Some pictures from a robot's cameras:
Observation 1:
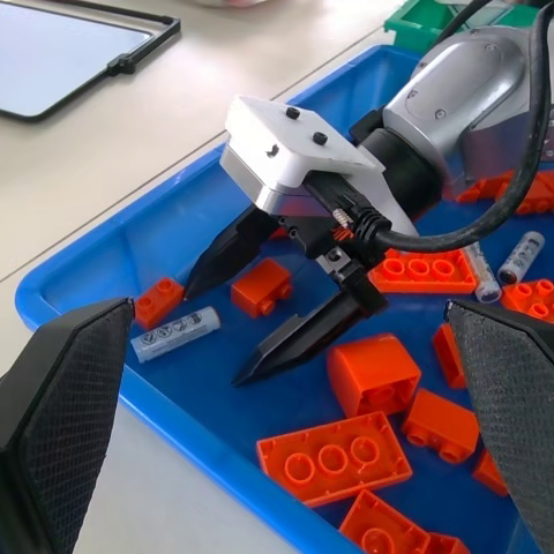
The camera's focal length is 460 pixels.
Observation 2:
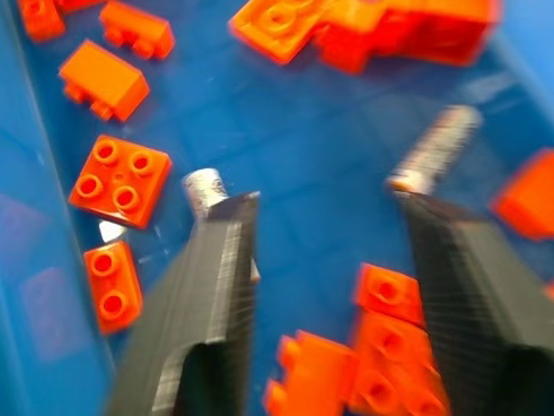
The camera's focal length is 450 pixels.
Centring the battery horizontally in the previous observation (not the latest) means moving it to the right.
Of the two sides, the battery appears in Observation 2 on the right.
